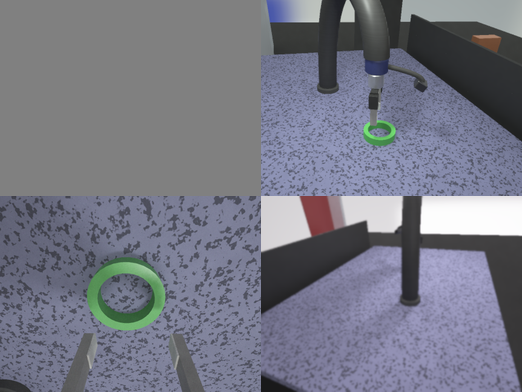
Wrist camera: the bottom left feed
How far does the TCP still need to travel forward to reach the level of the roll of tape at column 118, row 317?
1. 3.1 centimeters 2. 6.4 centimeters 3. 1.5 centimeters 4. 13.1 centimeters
2
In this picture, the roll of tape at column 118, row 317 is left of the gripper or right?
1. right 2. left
2
